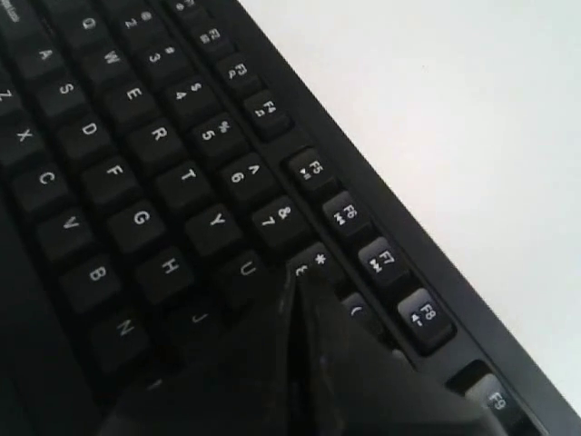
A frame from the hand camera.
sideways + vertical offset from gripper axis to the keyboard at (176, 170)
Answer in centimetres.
The gripper should go 3.8 cm left and 3.2 cm up.
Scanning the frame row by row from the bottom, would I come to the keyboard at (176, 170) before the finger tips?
No.
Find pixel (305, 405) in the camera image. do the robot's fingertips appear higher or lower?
The robot's fingertips are higher in the camera image.
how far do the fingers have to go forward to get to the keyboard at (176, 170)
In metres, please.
About 0.040 m along the axis.
